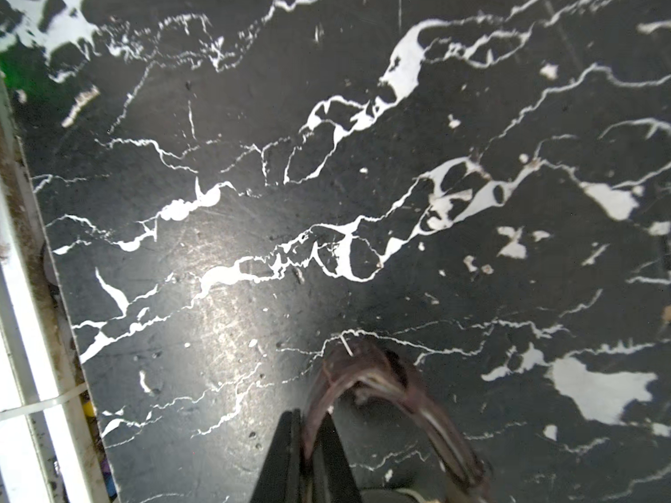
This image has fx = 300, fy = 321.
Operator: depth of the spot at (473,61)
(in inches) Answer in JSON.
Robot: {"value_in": 5.1}
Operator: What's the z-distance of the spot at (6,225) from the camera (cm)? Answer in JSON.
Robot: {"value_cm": 12.4}
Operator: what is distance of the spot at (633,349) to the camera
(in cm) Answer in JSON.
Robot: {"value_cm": 13.6}
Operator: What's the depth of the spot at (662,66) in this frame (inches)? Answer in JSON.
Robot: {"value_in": 5.2}
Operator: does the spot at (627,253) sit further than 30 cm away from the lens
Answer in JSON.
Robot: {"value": false}
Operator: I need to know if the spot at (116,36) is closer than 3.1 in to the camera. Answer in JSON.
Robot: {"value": false}
